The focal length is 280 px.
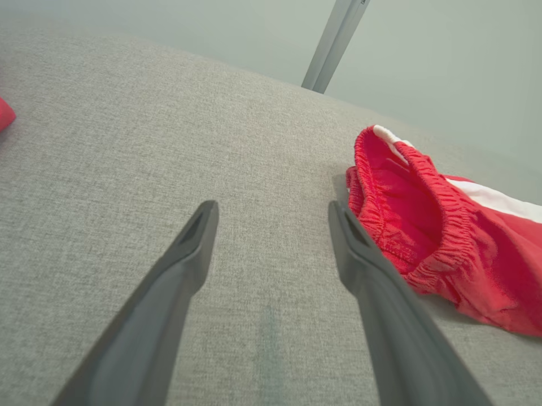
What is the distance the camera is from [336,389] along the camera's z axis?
0.14 metres

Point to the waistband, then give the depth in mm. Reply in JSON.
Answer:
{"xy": [400, 192], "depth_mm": 199}

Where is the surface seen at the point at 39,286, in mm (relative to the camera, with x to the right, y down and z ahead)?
(-105, 38, 120)

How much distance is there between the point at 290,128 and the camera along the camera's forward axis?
27.5 cm

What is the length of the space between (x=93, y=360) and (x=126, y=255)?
0.312 ft

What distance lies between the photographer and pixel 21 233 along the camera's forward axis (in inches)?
5.11

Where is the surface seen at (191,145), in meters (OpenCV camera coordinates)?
(-0.061, -0.045, 0.210)

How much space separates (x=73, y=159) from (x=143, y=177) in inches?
1.74

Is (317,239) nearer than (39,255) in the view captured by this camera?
No

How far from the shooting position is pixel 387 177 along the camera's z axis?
0.677ft

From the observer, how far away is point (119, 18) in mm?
571

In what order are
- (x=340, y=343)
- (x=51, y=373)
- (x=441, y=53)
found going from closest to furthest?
(x=51, y=373)
(x=340, y=343)
(x=441, y=53)

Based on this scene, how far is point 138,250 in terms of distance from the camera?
14.5 cm

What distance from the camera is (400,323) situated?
6.4 cm

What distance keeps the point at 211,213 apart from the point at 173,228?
0.07 m

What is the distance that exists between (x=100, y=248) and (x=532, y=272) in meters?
0.26

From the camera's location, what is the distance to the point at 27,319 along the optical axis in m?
0.11

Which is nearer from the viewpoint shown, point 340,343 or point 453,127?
point 340,343
